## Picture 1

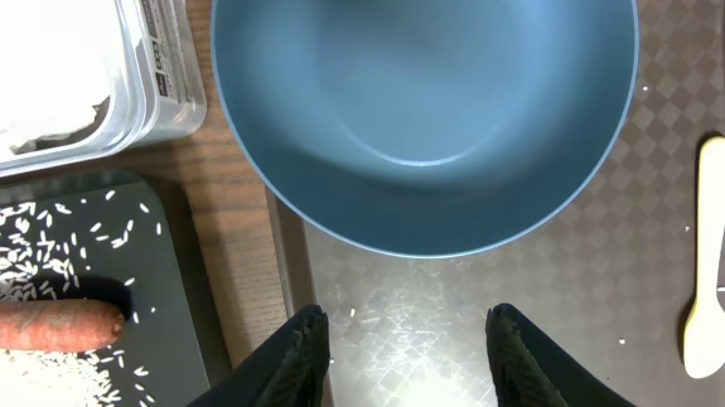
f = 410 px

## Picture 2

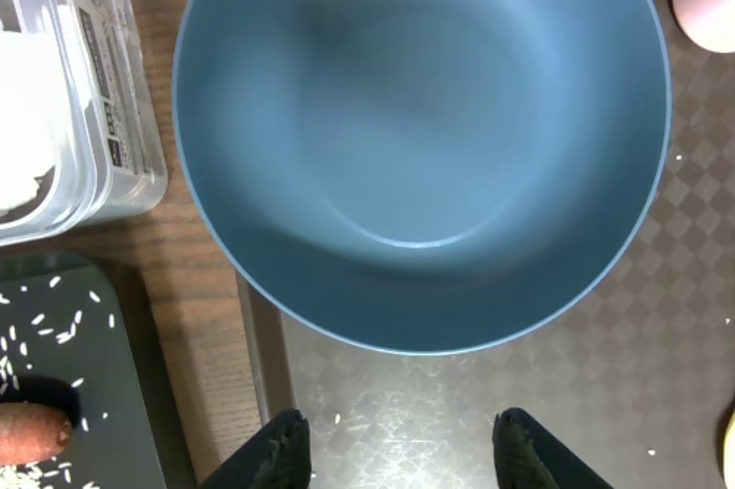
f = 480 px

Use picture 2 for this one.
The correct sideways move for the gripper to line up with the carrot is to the left.
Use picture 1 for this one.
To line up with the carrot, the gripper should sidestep left.
